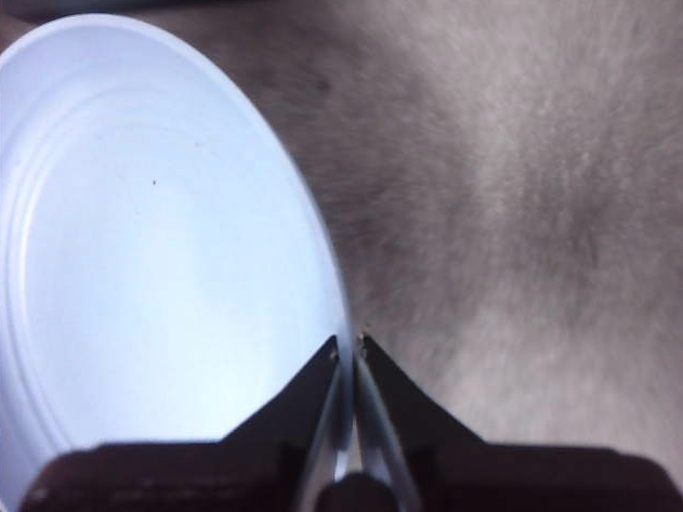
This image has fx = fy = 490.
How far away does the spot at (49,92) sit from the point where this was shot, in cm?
Around 17.4 centimetres.
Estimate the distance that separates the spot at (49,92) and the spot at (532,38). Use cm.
Around 16.5 centimetres.
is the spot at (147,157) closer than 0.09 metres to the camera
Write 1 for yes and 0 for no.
0
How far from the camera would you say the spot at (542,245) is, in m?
Around 0.155 metres.
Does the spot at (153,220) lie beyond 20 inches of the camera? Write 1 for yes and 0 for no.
0
